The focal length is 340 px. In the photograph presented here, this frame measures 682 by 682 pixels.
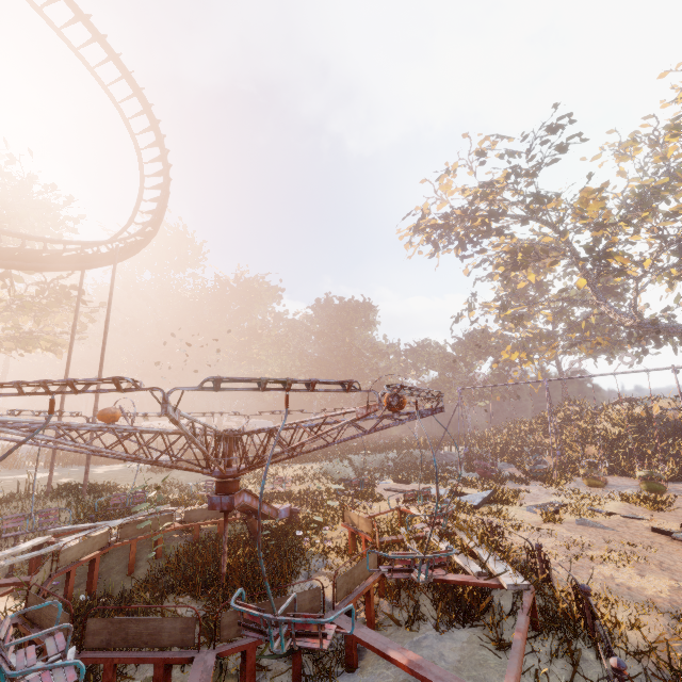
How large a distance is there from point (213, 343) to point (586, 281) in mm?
58087

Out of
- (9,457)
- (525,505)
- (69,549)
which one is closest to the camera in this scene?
(69,549)

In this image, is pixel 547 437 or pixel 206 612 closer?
pixel 206 612

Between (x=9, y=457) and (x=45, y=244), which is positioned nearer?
(x=45, y=244)

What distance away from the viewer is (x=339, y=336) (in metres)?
66.9

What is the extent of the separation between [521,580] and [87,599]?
8883 millimetres

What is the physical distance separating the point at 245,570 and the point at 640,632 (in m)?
7.70

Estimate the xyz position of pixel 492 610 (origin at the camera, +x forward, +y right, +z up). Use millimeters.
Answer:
(6172, 2748, -4870)

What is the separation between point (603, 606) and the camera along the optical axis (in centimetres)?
629

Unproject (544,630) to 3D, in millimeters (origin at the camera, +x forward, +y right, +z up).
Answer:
(5660, 3370, -4802)

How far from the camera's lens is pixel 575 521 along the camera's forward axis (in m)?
12.5

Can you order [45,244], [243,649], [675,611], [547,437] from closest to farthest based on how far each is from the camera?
[243,649], [675,611], [45,244], [547,437]

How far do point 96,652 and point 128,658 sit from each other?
20.1 inches

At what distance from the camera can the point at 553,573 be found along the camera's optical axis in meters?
7.79

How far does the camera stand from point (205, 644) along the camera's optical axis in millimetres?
6219

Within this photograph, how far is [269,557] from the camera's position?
8.95m

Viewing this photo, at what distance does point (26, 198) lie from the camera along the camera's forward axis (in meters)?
21.8

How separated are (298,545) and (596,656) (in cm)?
741

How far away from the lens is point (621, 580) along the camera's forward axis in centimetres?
729

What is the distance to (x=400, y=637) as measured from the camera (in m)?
5.74

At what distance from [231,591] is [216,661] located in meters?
1.10

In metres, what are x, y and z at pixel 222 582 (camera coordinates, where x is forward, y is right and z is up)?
(7.43, -2.59, -5.26)

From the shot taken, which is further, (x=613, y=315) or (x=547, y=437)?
(x=547, y=437)
